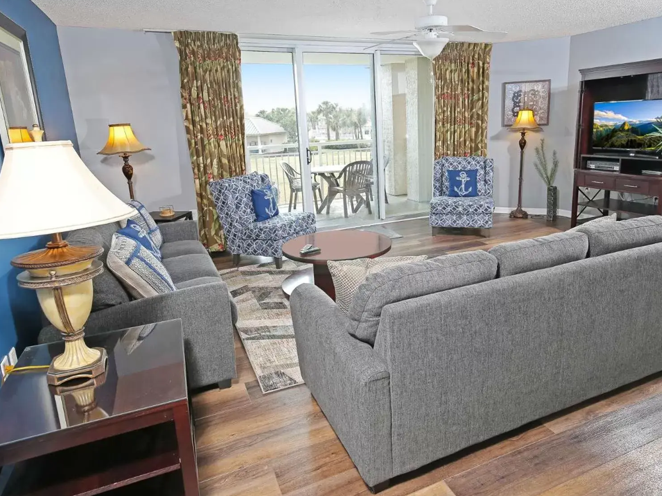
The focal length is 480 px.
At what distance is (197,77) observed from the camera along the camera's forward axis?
17.0 feet

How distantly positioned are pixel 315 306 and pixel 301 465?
0.67m

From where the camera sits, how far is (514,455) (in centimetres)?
199

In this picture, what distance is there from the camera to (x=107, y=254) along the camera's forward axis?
277 cm

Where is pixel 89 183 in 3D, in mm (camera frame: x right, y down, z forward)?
(-771, -206, 1614)

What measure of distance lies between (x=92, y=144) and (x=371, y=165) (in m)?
3.32

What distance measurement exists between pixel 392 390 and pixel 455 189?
4.60m

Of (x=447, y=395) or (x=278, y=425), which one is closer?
(x=447, y=395)

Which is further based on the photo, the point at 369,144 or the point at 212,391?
the point at 369,144

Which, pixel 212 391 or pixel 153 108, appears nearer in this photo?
pixel 212 391

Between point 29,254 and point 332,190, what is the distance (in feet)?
16.2

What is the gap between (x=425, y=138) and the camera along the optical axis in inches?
267

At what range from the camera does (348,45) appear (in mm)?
5946

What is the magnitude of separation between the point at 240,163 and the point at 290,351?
3058 mm

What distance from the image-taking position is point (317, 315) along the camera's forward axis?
2.11 m

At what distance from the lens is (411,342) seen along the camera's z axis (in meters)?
1.70

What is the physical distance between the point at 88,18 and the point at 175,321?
357 centimetres

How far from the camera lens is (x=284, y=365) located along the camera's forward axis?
290 cm

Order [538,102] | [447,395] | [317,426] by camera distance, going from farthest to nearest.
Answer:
[538,102] > [317,426] > [447,395]

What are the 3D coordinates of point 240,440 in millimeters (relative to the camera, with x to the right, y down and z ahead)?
(-413, 885, 2247)

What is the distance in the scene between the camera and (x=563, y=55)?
20.1 ft

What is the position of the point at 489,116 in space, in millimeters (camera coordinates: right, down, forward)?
(2264, -1866, 6733)

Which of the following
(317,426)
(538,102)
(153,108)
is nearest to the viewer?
(317,426)
